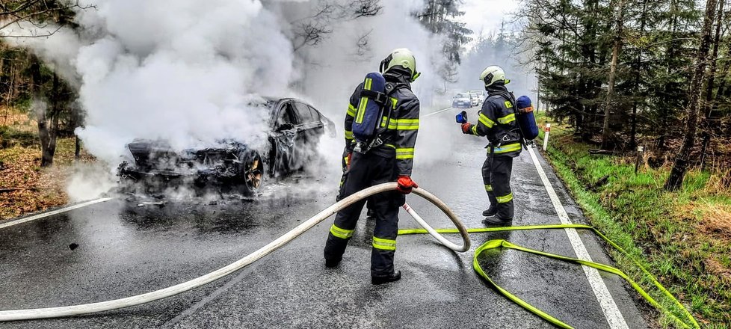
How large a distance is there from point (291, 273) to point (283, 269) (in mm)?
104

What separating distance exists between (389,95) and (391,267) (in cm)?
139

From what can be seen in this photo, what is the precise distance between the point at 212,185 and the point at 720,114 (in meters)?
9.94

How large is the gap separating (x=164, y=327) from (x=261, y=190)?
3.46m

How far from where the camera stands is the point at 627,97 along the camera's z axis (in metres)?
10.5

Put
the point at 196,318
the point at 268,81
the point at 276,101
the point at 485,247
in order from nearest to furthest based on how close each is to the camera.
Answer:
the point at 196,318, the point at 485,247, the point at 276,101, the point at 268,81

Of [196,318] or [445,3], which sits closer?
[196,318]

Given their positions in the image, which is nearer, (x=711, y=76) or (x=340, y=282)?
(x=340, y=282)

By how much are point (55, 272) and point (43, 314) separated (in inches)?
32.9

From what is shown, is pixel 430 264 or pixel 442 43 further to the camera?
pixel 442 43

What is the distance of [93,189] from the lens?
6137 mm

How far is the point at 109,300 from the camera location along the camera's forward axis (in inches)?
110

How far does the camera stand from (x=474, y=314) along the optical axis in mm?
2941

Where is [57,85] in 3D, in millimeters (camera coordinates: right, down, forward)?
(-6647, -1704, 8969)

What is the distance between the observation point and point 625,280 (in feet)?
12.0

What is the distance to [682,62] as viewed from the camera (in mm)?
9820

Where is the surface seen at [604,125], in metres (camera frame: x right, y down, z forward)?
(6.44, -1.04, 11.20)

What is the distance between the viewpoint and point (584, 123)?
12.7m

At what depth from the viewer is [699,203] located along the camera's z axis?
233 inches

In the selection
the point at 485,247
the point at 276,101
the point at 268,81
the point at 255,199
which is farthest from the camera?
the point at 268,81

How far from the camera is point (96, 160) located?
9781mm

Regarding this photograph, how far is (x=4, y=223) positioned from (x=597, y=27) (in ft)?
45.2

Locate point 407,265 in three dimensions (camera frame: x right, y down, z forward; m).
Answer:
(0.38, 0.92, 3.75)
